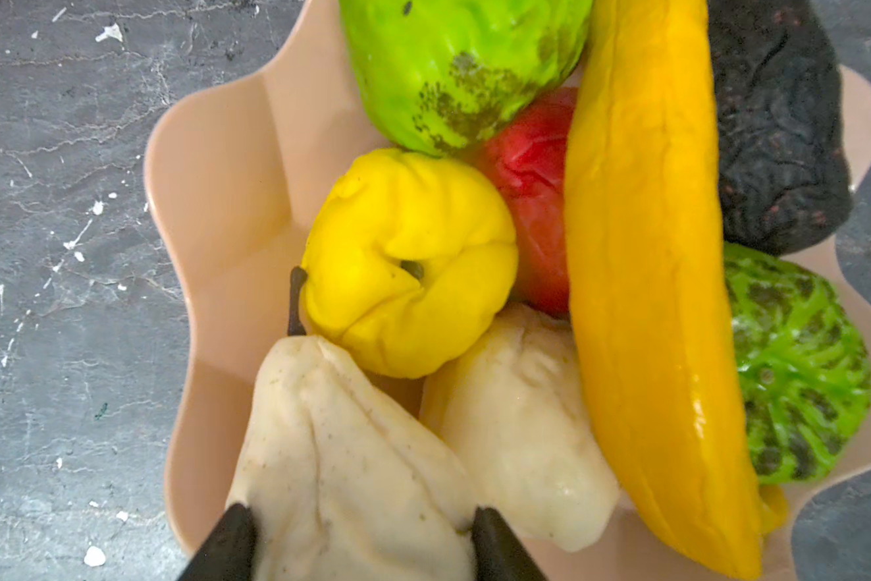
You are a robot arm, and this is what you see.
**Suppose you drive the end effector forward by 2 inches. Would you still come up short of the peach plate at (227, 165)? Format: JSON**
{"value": true}

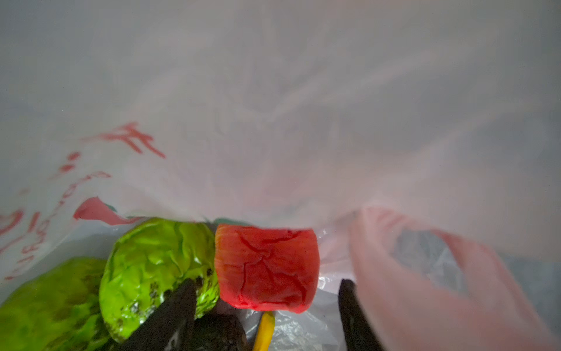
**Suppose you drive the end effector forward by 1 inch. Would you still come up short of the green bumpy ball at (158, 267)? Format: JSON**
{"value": false}

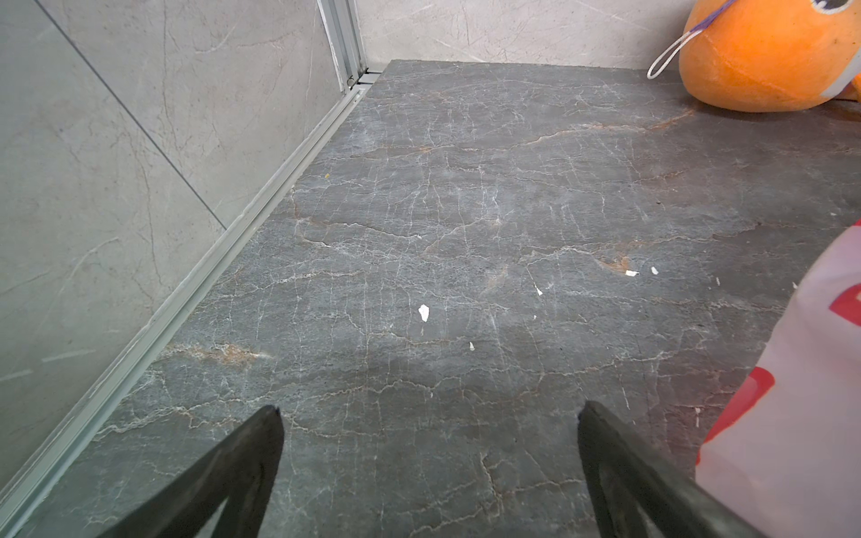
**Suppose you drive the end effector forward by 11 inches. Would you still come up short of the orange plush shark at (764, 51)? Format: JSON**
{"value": false}

